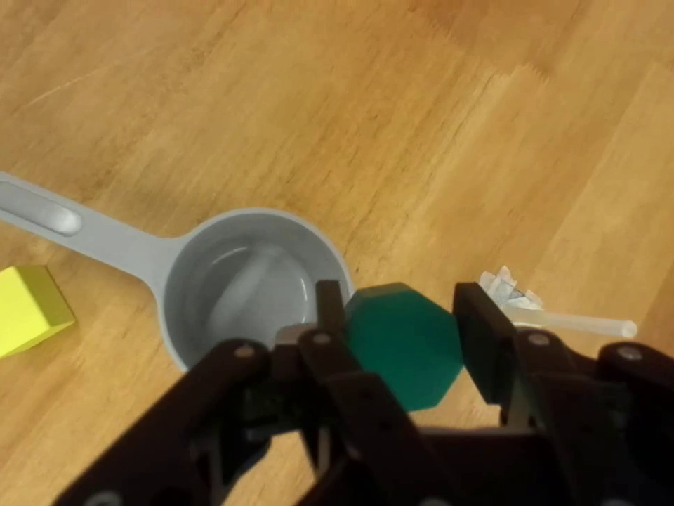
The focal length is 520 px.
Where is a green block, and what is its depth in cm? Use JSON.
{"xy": [403, 329], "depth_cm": 15.6}
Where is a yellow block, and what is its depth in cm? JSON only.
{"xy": [12, 304], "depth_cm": 23.6}
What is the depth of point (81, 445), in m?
0.261
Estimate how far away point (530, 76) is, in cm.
32.6
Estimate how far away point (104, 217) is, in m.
0.218
